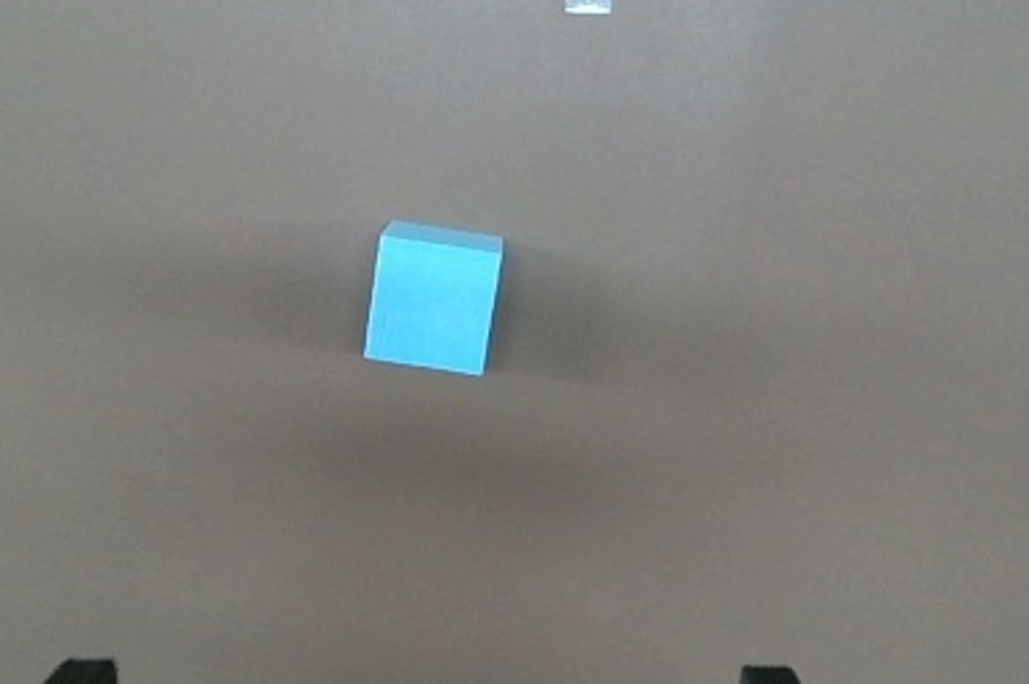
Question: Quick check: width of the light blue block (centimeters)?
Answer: approximately 6.4 cm

